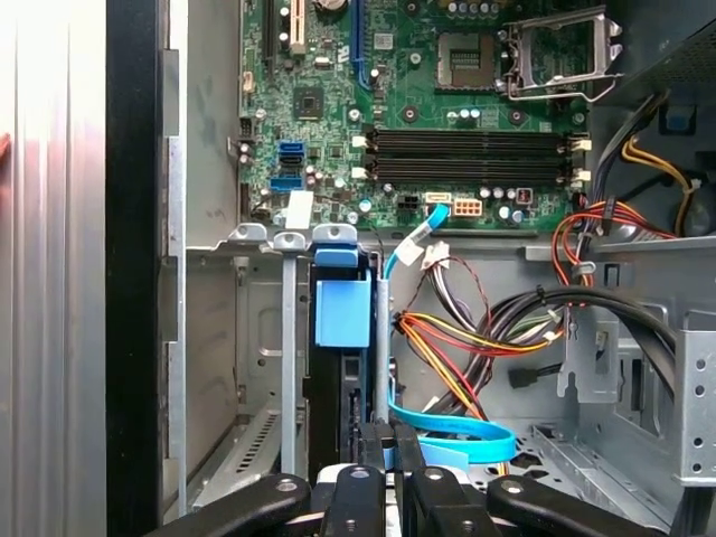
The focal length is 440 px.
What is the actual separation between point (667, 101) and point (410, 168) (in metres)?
0.188

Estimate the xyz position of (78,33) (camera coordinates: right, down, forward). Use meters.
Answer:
(-0.211, -0.182, 0.330)

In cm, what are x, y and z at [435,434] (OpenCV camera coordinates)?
(3.9, 8.1, 22.2)

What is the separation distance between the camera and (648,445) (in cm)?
24.1

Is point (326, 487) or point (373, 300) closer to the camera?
point (326, 487)

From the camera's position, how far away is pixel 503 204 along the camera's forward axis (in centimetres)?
30.8

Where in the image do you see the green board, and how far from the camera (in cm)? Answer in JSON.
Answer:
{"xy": [336, 101], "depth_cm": 30.9}

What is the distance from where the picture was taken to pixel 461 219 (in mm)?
311

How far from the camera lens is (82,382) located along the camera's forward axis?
13.25 inches

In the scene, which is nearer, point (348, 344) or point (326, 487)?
point (326, 487)

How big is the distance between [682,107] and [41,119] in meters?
0.474

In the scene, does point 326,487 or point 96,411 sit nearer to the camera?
point 326,487

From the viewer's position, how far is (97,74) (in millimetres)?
330

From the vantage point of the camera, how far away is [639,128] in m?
0.290

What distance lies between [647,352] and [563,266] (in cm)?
10.1

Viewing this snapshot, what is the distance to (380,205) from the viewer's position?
1.015 ft

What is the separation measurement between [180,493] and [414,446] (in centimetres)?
9.3

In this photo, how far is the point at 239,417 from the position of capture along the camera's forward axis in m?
0.304
